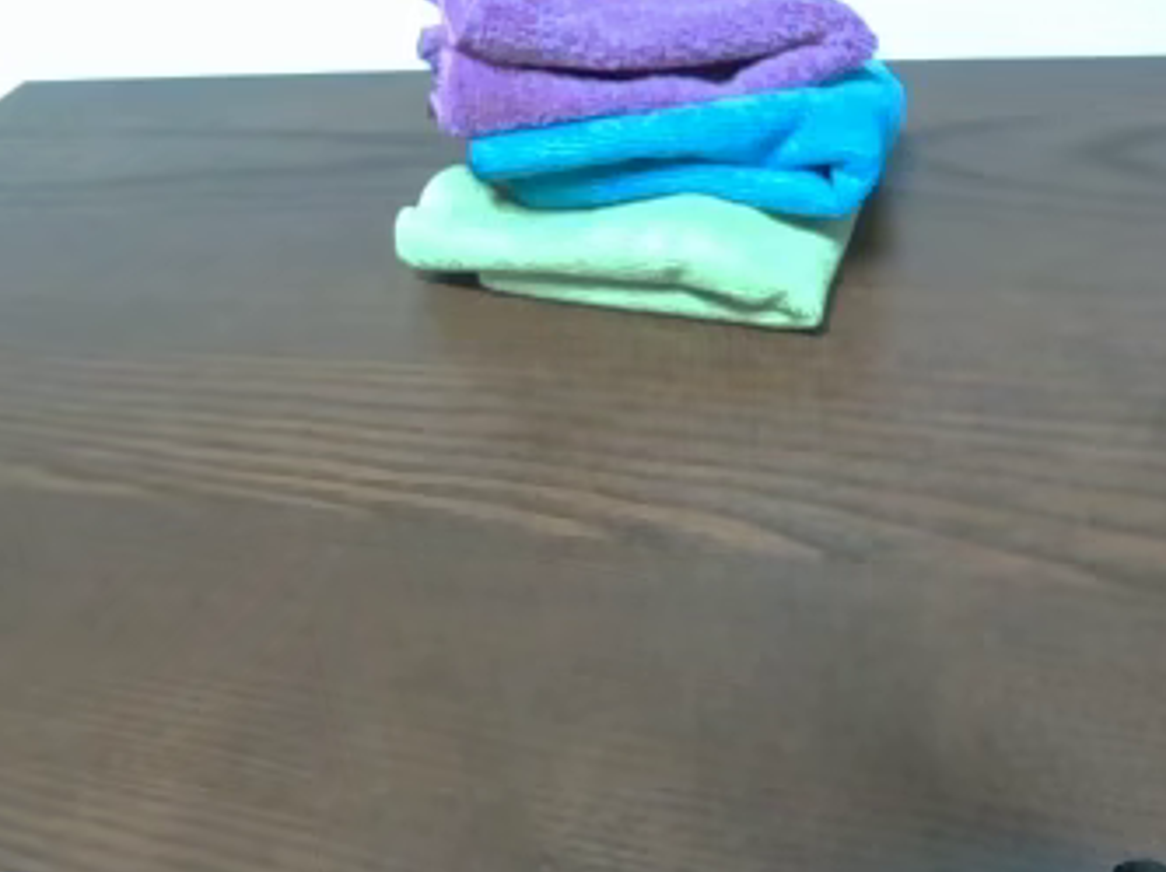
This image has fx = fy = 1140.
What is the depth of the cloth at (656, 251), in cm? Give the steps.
True span ≈ 16.1 cm
Edges: (397, 217), (831, 274)
Span in the image = √((831 − 397)² + (274 − 217)²) = 438 px
Distance = focal length × true span / span in the image = 1140 × 16.1 / 438 = 41.9 cm
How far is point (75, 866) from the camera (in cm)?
27.3
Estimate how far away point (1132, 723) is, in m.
0.27
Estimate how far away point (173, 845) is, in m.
0.27
